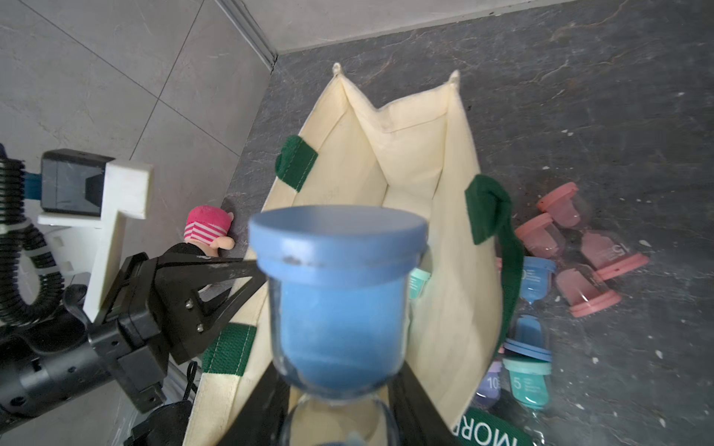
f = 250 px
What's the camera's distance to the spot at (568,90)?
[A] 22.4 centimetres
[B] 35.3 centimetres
[B] 35.3 centimetres

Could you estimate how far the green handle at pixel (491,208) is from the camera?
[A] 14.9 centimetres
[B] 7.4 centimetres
[A] 14.9 centimetres

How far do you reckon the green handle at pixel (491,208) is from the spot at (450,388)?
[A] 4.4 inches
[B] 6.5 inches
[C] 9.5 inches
[A] 4.4 inches

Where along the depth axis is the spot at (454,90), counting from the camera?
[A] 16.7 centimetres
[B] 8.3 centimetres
[A] 16.7 centimetres

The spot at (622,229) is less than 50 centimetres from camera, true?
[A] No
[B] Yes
[B] Yes

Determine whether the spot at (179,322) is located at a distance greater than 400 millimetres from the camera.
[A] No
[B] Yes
[A] No

